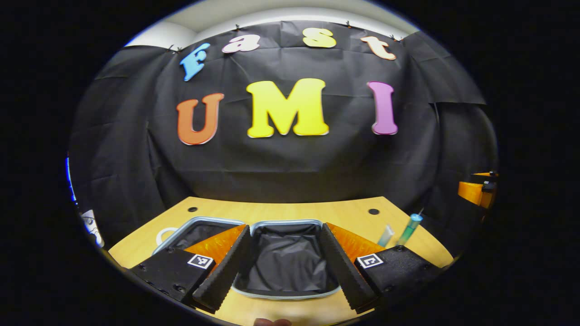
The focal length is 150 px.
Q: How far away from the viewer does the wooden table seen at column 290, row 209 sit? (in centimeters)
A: 62
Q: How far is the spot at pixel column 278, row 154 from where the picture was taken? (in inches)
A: 24
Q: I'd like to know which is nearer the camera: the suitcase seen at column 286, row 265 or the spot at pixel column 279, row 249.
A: suitcase seen at column 286, row 265
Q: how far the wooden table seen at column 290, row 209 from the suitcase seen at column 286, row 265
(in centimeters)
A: 34
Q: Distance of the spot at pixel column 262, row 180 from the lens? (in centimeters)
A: 64
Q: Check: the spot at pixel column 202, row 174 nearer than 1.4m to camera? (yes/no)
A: yes
